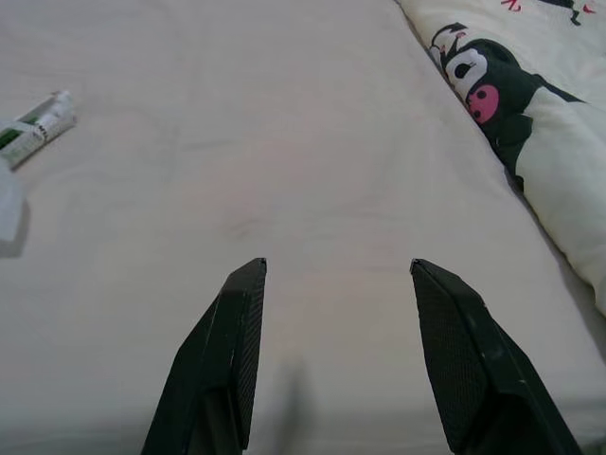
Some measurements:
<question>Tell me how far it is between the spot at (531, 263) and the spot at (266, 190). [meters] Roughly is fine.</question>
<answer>Around 0.21 m</answer>
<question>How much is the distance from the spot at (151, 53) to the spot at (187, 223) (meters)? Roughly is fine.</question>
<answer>Around 0.23 m</answer>
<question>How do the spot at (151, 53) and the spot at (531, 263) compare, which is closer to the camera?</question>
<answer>The spot at (531, 263)</answer>
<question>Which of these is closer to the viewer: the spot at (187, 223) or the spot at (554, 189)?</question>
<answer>The spot at (187, 223)</answer>
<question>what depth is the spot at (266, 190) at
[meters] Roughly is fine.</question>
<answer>Around 0.30 m</answer>
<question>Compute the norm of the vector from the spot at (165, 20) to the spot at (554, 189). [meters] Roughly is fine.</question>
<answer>Around 0.44 m</answer>
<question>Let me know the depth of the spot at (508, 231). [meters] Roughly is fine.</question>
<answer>Around 0.31 m</answer>
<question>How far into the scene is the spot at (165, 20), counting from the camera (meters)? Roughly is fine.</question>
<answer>Around 0.45 m</answer>
